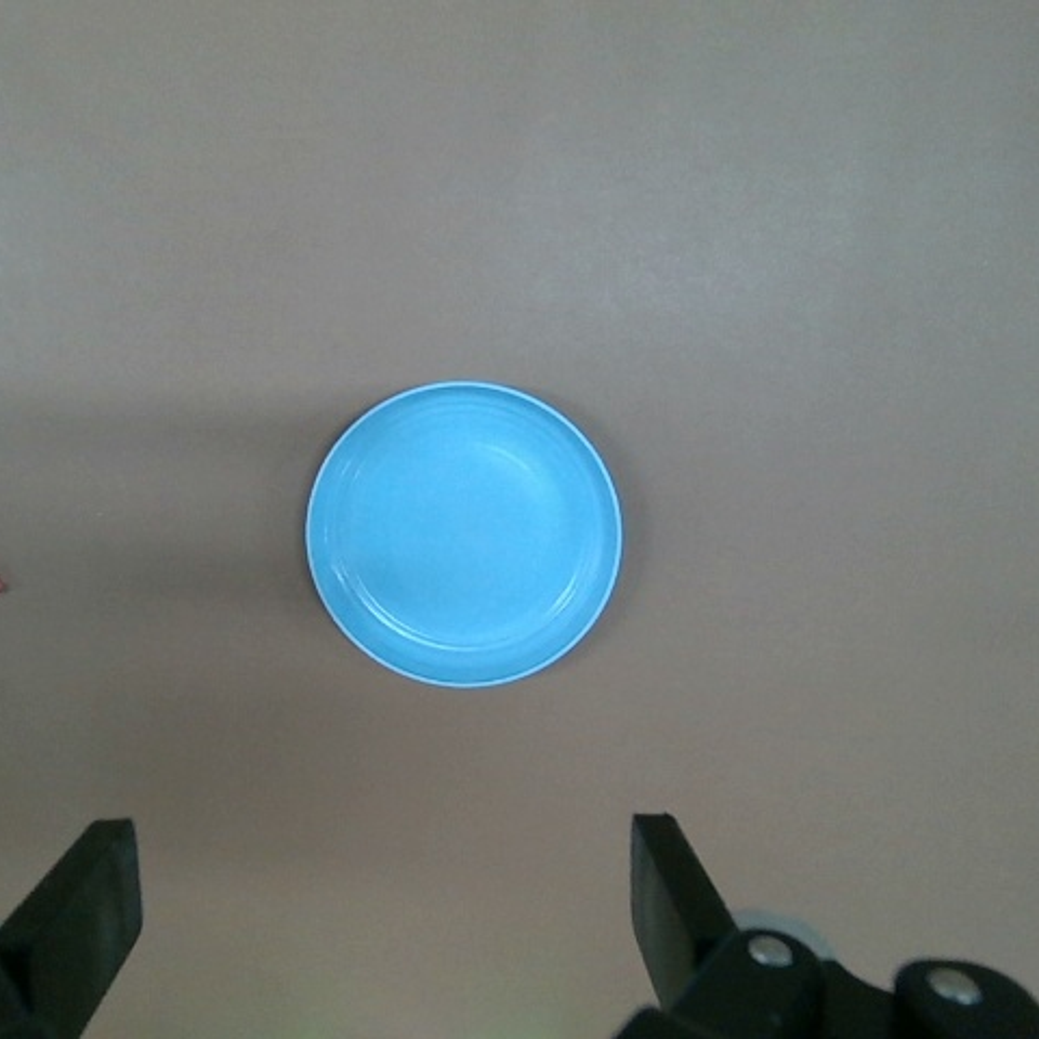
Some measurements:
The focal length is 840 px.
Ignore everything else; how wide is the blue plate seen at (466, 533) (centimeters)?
About 20 centimeters across.
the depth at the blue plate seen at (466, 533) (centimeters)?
54 centimeters from the camera.
